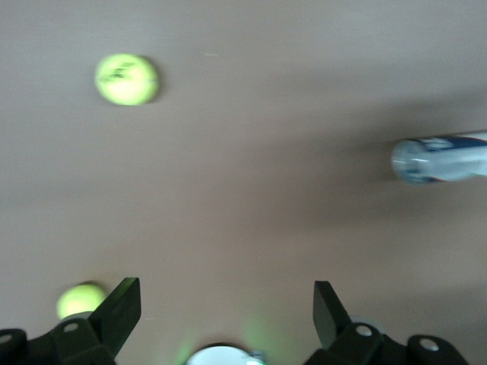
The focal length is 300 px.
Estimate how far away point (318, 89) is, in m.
0.469
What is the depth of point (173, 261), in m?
0.568
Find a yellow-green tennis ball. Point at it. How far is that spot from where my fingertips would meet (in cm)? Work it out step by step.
Where the fingertips would meet: pixel (227, 297), depth: about 16.4 cm
Yellow-green tennis ball: pixel (125, 77), depth: about 38.4 cm
Forward = object depth - fingertip depth = 38.4 - 16.4 = 22.0 cm
Right of the fingertips: about -14.7 cm
Down from the fingertips: about -20.3 cm
Distance = sqrt(forward^2 + right^2 + down^2) = sqrt(22.0^2 + (-14.7)^2 + (-20.3)^2) = 33.3 cm
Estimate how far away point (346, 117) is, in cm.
49.0
